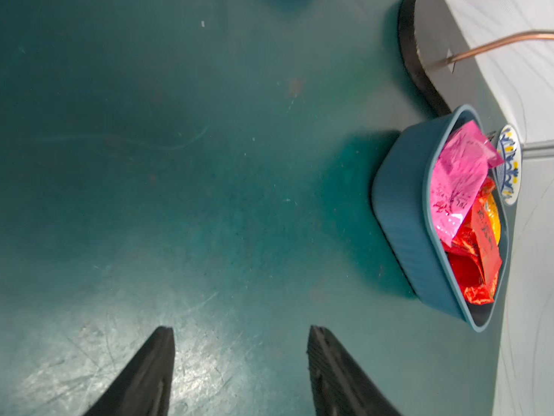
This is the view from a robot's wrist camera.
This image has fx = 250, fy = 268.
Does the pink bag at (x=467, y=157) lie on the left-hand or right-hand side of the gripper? right
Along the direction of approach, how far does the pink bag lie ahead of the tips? 183 mm
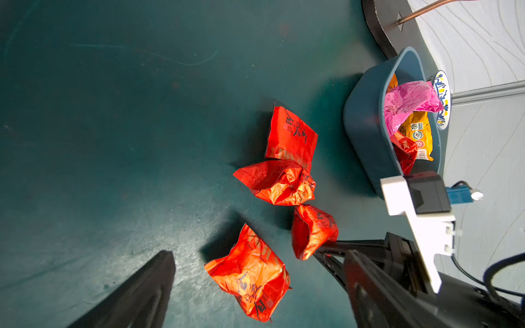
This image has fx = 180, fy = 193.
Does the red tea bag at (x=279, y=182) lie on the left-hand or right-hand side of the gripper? right
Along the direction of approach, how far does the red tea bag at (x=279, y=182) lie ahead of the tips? 82 mm
